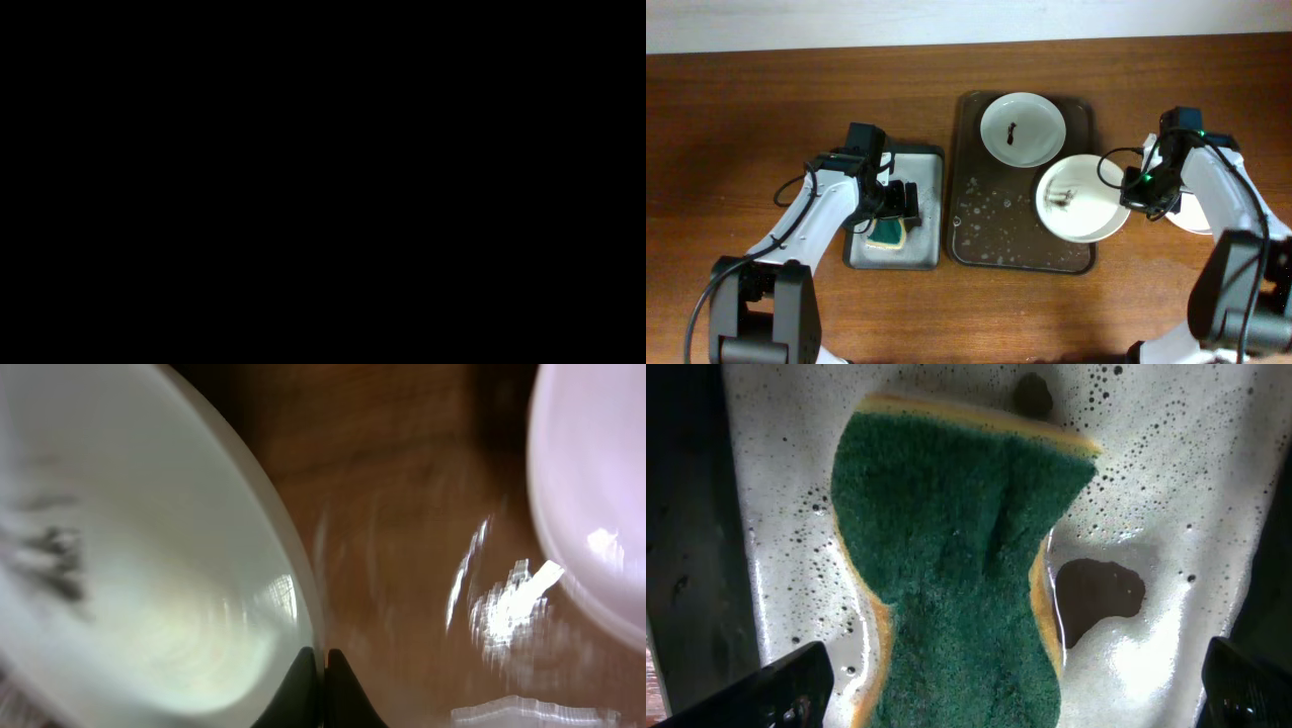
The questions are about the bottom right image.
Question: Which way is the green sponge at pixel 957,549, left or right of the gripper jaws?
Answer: To line up with the green sponge at pixel 957,549, the gripper must shift left.

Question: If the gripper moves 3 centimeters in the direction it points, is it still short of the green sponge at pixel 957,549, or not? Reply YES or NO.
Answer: NO.

